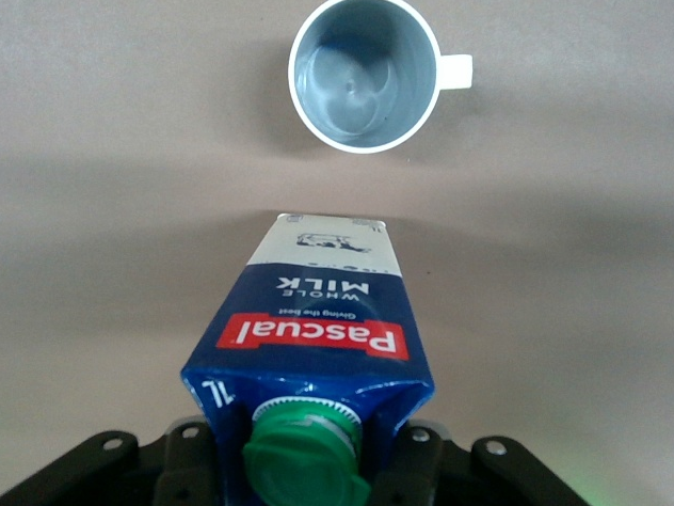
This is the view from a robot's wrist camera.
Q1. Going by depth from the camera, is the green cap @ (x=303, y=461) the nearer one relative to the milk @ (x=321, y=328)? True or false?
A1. True.

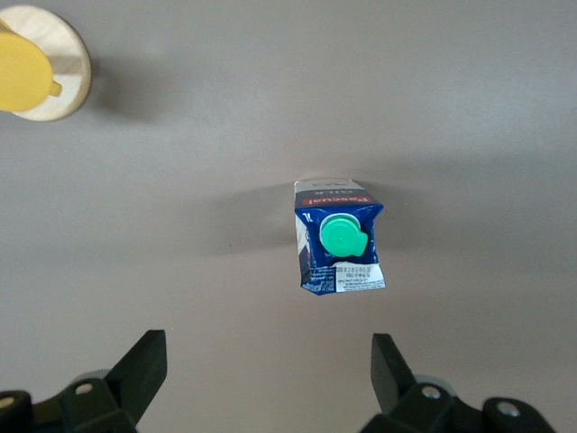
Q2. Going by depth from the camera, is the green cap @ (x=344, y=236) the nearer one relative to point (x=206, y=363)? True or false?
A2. True.

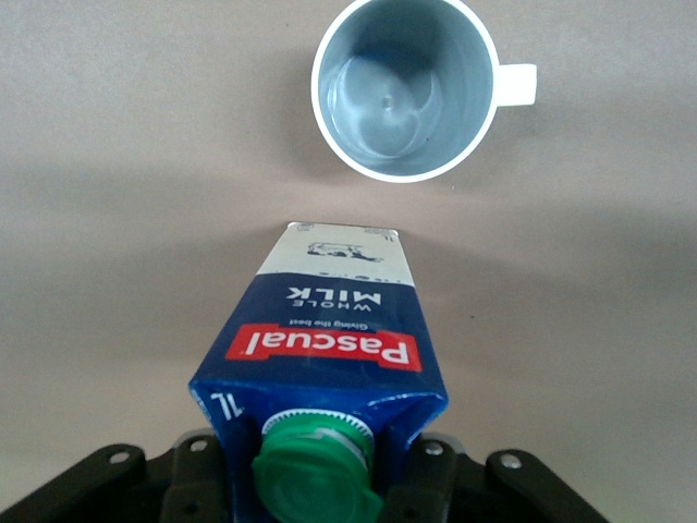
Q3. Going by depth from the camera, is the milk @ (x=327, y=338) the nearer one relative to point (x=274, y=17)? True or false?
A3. True.

